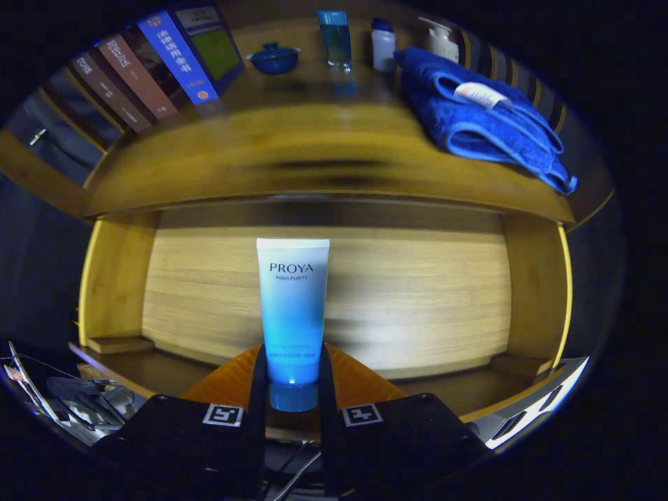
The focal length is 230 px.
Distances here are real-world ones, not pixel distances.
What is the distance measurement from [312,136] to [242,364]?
0.175m

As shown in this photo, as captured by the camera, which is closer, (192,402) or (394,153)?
(192,402)

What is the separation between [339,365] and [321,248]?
71 mm

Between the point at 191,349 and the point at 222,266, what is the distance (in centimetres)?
11.6

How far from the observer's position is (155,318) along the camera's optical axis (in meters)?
0.200

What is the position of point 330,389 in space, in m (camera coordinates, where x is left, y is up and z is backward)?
(-0.001, -0.068, -0.081)

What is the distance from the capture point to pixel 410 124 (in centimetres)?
15.2

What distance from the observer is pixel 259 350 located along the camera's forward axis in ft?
0.389

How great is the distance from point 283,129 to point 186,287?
212mm

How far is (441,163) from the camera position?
135 mm

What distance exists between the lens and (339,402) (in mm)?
70

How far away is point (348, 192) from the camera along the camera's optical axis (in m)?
0.126

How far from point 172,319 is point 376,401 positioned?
0.242 m

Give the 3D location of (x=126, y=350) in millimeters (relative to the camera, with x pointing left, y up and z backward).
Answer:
(215, -123, -142)

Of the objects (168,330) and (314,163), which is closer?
(314,163)

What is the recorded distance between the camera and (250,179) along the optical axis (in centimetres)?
13.0

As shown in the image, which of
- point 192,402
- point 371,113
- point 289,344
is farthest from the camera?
point 371,113

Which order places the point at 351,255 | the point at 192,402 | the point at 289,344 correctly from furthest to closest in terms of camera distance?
the point at 351,255
the point at 289,344
the point at 192,402

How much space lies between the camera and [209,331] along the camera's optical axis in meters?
0.199

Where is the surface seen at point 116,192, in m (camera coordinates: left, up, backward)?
(0.202, 0.069, -0.136)

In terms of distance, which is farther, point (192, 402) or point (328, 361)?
point (328, 361)

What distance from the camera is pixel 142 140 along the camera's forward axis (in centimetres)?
16.4

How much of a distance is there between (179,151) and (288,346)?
0.197m
